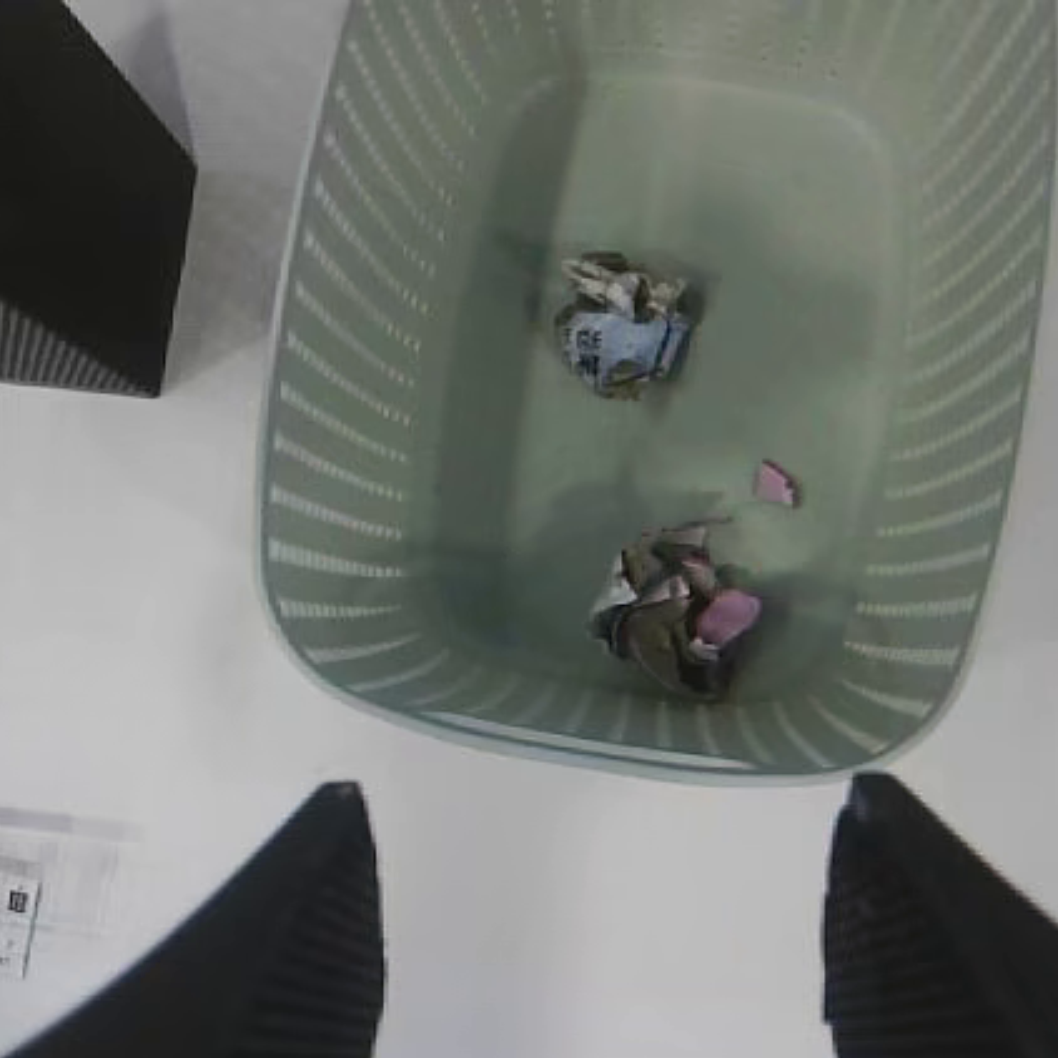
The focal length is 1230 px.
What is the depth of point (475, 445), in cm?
34.4
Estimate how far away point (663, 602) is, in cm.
31.0
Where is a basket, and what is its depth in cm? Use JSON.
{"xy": [317, 404], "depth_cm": 28.2}
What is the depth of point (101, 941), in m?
0.333
